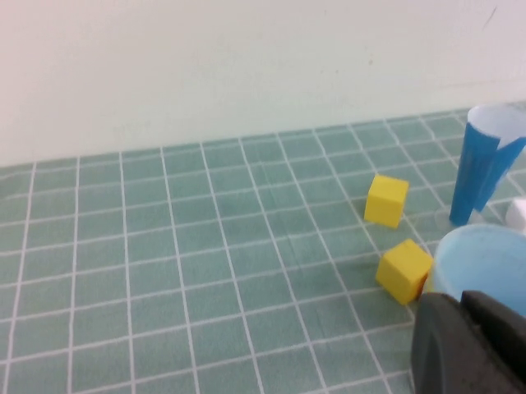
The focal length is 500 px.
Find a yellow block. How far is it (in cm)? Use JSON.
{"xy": [404, 267], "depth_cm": 44.6}
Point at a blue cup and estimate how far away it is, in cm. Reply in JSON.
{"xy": [496, 127], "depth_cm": 46.2}
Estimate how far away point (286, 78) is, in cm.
62.3
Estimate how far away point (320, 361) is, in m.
0.418
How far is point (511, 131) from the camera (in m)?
0.452
